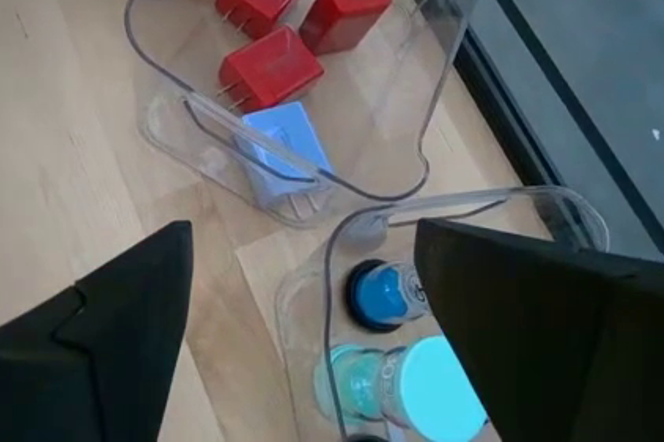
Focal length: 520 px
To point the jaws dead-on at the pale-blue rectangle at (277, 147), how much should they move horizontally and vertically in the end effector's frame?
The gripper should go 3 millimetres to the left and 25 millimetres down.
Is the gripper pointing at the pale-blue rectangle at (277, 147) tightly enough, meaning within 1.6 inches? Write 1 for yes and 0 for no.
1
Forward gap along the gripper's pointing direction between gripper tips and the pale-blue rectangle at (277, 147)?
Estimated 134 millimetres.
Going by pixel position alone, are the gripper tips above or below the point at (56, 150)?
The gripper tips appear below the point at (56, 150) in the 2D image.
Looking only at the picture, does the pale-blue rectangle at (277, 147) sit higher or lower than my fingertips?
The pale-blue rectangle at (277, 147) is higher in the picture.
